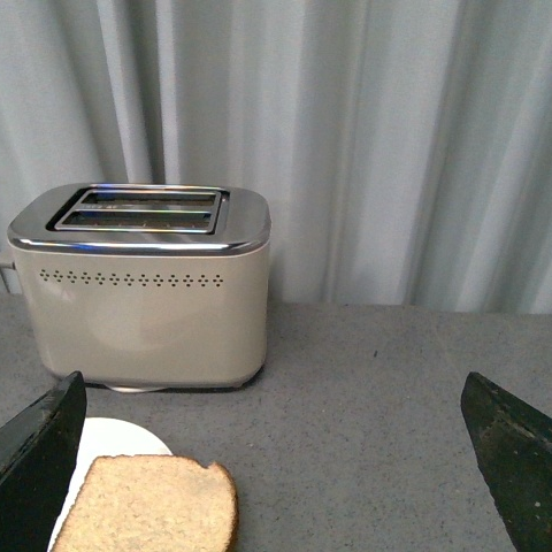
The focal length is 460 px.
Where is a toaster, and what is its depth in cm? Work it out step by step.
Pixel: (143, 276)
Endpoints: (22, 287), (267, 287)
Size in the image = 267 - 22 = 245 px
Actual size: about 23.3 cm
Distance = focal length * actual size / size in the image = 460 * 23.3 / 245 = 43.7 cm
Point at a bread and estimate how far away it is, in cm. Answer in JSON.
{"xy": [138, 503], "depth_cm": 35.5}
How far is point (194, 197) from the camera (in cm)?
49.9
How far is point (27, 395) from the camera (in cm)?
49.4
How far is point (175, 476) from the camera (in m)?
0.369
